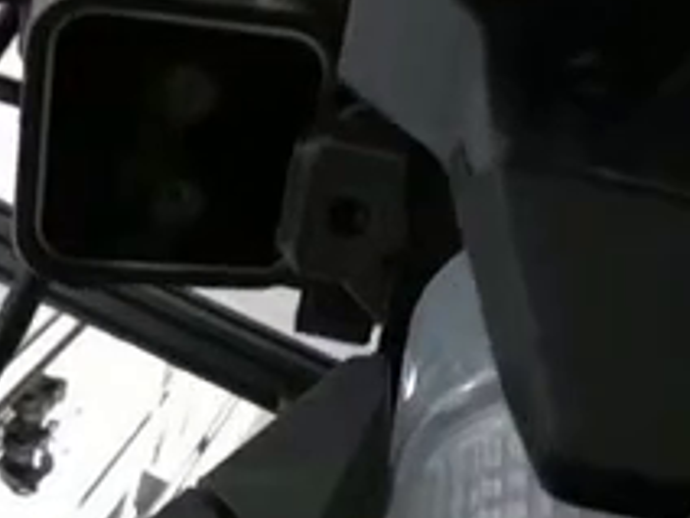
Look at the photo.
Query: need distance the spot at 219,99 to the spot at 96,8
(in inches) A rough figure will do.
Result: ~1 in
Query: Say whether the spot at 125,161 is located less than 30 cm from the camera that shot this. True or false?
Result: true
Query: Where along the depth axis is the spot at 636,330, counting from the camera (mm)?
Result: ~85 mm
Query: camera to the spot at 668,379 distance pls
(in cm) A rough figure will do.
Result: ~8 cm
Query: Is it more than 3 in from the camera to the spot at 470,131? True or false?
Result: true
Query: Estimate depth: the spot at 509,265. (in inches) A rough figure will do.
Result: ~4 in
